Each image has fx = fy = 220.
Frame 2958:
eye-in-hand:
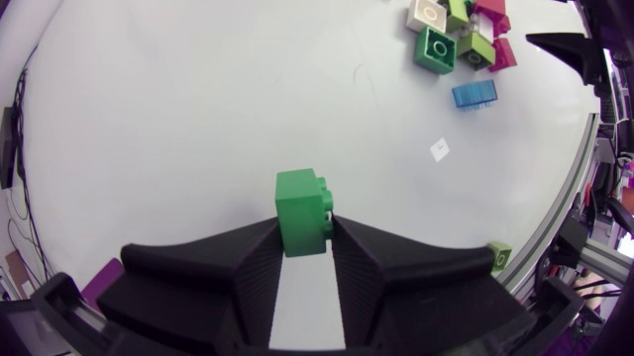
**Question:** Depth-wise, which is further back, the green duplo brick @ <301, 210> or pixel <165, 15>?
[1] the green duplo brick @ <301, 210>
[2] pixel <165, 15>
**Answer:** [2]

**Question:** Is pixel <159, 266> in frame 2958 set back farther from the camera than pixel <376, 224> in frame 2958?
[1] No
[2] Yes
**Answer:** [1]

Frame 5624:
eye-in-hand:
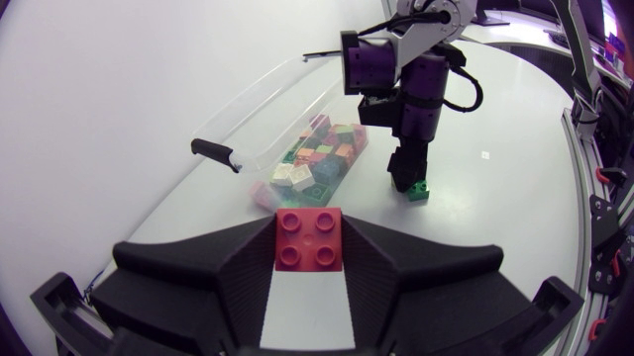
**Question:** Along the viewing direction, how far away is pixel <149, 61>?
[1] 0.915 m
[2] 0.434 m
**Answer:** [2]

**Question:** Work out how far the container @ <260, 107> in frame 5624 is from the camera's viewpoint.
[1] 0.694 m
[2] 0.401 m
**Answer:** [2]

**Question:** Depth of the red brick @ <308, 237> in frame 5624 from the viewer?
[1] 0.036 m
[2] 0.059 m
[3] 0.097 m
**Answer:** [3]

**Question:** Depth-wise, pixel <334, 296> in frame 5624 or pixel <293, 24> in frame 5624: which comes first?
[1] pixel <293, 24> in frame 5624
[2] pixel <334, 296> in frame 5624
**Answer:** [2]

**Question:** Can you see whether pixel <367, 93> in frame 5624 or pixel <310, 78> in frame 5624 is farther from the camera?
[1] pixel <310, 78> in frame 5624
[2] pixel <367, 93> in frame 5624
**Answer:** [1]

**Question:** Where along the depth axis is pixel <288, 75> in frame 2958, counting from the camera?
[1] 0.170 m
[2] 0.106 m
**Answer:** [1]

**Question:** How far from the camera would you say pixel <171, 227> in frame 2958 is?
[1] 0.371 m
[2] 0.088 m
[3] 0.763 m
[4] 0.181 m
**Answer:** [4]

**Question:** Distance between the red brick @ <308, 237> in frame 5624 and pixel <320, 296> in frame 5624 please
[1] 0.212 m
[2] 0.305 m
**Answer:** [1]

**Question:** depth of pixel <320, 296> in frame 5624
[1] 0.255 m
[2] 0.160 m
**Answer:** [1]

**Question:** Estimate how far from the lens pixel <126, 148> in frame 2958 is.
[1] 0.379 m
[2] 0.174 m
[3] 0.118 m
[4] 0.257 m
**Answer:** [2]

